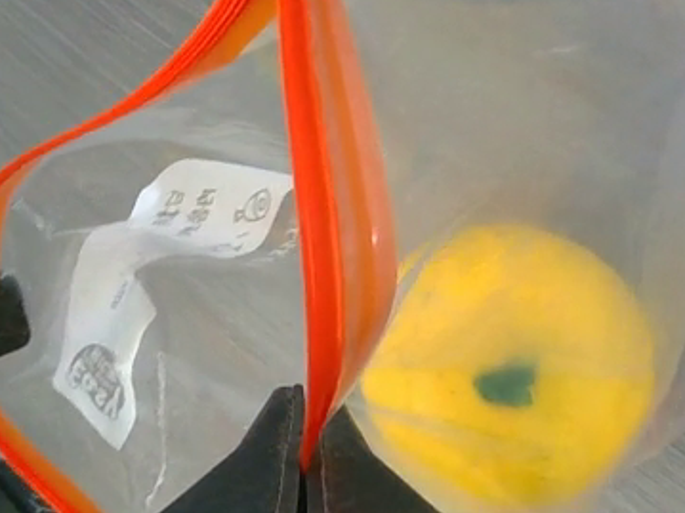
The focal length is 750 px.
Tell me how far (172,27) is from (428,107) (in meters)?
0.171

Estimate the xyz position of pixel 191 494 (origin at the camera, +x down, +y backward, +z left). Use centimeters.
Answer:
(2.9, -8.9, 1.8)

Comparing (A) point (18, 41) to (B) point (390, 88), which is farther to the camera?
(A) point (18, 41)

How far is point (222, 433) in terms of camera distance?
40.1 centimetres

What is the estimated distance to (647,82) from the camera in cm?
34.0

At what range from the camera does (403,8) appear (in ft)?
1.271

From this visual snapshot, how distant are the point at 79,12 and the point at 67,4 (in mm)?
12

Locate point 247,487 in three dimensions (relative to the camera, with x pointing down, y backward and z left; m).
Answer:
(0.029, -0.091, 0.012)

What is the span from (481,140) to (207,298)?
6.64 inches

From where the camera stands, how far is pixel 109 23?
469mm

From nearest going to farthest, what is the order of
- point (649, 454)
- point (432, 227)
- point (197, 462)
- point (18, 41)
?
point (649, 454) < point (432, 227) < point (197, 462) < point (18, 41)

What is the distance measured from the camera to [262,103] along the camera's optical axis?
41.6 cm

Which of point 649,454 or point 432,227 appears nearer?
point 649,454

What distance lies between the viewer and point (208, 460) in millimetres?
400

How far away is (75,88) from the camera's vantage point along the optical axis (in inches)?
18.73

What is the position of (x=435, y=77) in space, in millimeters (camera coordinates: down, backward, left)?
(-88, -379, -46)

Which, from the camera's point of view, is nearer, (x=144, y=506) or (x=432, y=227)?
(x=432, y=227)

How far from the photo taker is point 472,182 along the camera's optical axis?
36.3 centimetres

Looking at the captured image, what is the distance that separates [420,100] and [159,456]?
0.238 metres

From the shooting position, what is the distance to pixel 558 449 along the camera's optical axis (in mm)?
251

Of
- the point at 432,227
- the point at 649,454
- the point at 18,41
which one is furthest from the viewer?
the point at 18,41

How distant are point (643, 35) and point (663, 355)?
14.1cm

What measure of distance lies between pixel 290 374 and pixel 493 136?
0.157m
